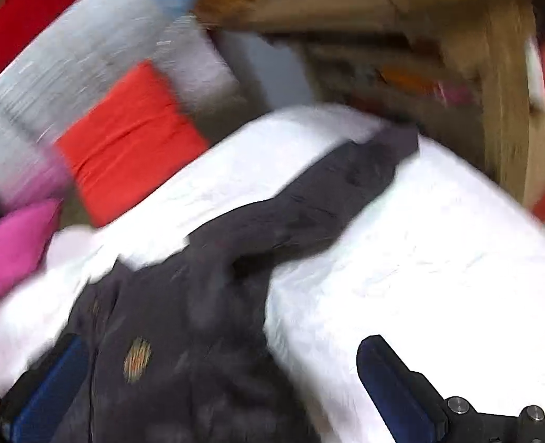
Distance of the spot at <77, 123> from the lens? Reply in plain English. The estimated depth of the spot at <77, 123> from the camera is 0.846 m.
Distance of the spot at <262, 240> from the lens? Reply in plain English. The estimated depth of the spot at <262, 240> from the camera is 0.326 m.
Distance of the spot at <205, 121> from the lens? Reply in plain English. The estimated depth of the spot at <205, 121> from the camera is 1.005 m.
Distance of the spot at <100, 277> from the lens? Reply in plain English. The estimated depth of the spot at <100, 277> from the camera is 0.563 m.
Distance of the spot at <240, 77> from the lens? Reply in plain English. The estimated depth of the spot at <240, 77> from the camera is 0.994 m.
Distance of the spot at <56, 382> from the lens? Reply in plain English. The estimated depth of the spot at <56, 382> from the camera is 0.074 m.
